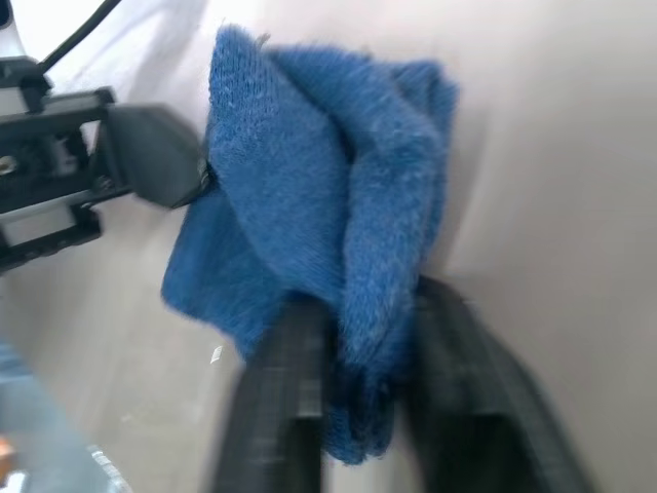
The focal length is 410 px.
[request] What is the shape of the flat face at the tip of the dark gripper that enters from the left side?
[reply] Roughly hexagonal
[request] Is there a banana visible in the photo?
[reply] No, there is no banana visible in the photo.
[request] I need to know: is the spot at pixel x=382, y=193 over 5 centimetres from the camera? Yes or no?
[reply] yes
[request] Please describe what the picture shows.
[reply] The picture shows a piece of fuzzy blue fabric held between dark gripper fingers over a pale surface, with another dark mechanical gripper touching it from the left.
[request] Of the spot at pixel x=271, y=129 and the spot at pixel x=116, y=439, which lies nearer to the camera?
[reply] the spot at pixel x=271, y=129
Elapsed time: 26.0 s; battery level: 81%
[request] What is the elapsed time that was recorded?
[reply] The recorded elapsed time is 26.0 s.
